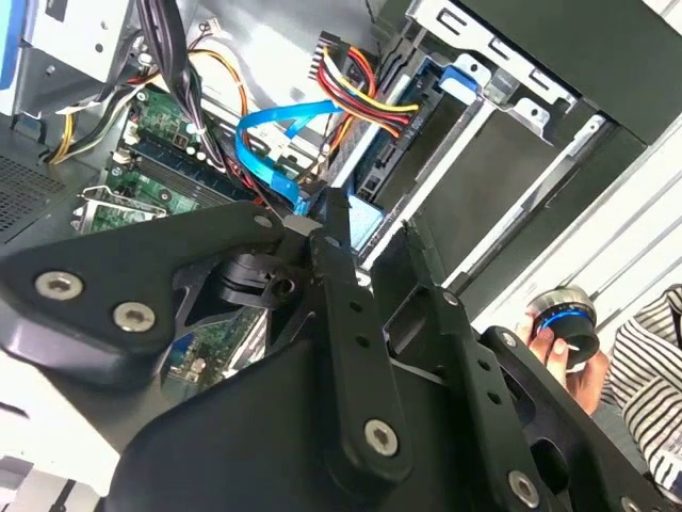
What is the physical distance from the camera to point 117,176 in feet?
1.19

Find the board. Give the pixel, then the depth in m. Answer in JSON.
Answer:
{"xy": [160, 115], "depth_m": 0.334}

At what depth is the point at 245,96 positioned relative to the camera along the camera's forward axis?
12.49 inches

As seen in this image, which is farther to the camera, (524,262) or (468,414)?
(524,262)

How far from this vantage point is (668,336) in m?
0.68

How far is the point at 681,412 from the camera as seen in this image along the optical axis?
658 mm

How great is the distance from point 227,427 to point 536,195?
18.8 cm

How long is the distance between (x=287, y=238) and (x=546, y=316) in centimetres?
39.9

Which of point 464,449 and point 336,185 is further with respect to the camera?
point 336,185

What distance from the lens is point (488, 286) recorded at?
0.736 feet

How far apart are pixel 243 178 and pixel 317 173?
0.05 metres

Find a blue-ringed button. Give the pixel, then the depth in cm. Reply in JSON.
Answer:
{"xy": [565, 317], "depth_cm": 42.4}

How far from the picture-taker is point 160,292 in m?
0.07

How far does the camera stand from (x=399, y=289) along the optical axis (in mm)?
129

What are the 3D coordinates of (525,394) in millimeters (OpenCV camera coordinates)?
(46, 35, 104)

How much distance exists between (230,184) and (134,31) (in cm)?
13.5

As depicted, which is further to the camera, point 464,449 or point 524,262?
point 524,262

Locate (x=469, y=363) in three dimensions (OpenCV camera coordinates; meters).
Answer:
(0.028, 0.023, 0.090)

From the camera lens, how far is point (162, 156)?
0.33 m
